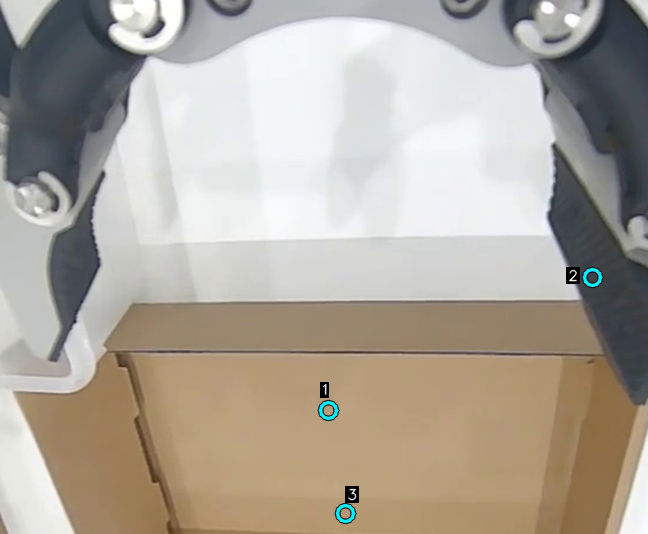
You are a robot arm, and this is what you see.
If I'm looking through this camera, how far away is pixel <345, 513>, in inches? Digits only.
15.3
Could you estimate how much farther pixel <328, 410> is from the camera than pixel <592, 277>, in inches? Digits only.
10.2
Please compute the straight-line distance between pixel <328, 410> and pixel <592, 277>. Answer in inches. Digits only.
10.9
